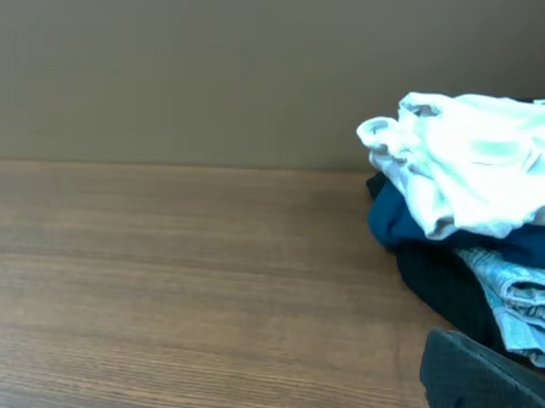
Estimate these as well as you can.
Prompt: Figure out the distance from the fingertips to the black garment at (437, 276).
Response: roughly 332 mm

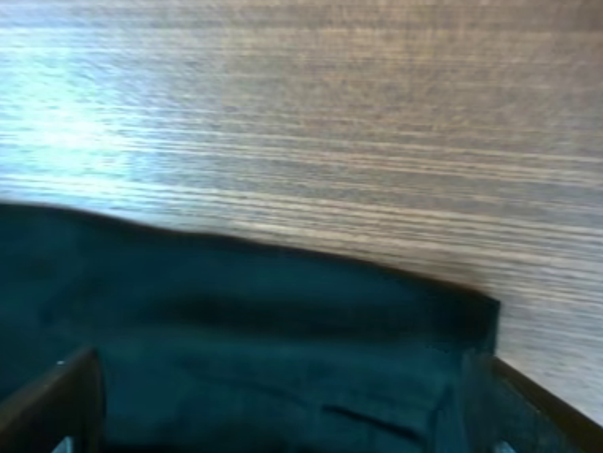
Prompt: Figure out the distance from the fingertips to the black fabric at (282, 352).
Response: roughly 120 mm

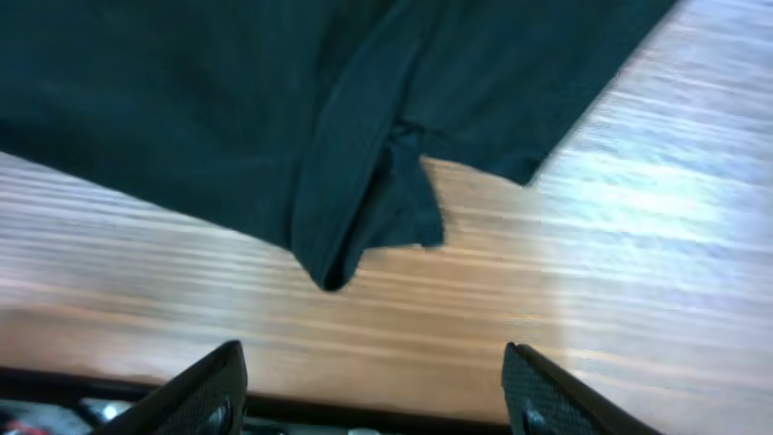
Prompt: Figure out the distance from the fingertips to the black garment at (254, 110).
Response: roughly 104 mm

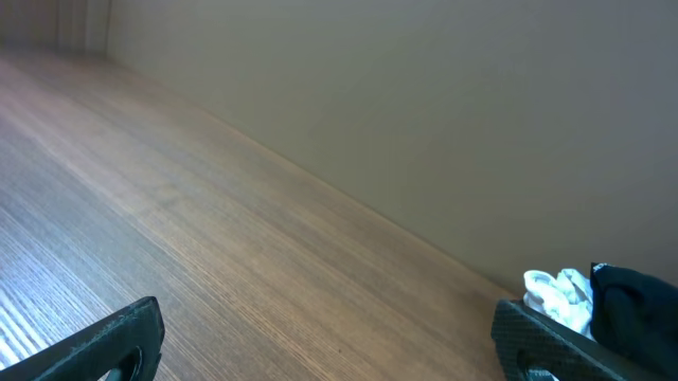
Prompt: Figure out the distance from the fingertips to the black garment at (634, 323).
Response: roughly 412 mm

